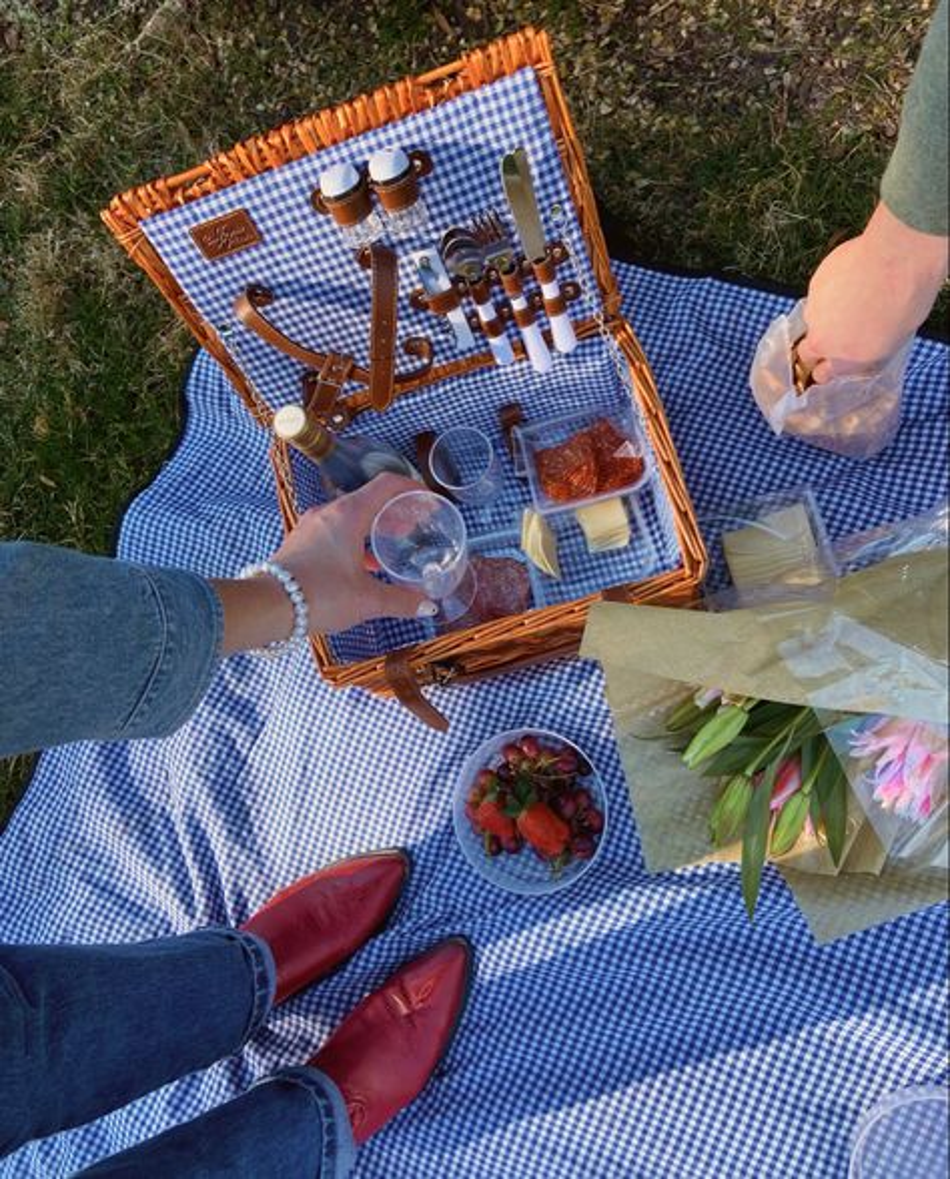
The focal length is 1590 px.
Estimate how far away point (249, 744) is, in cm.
170.5
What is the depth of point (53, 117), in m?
2.029
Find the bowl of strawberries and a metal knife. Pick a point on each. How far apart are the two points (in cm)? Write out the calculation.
Bowl of strawberries: pixel (530, 811), depth: about 152.5 cm
Metal knife: pixel (536, 243), depth: about 139.1 cm
Offset in the image plane: about 51.3 cm
Depth offset = 152.5 - 139.1 = 13.4 cm
Total distance = sqrt(offset in the image plane^2 + depth offset^2) = sqrt(51.3^2 + 13.4^2) = 53.0 cm
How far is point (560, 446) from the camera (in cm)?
161.5
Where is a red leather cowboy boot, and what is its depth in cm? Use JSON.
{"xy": [397, 1035], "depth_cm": 155.1}
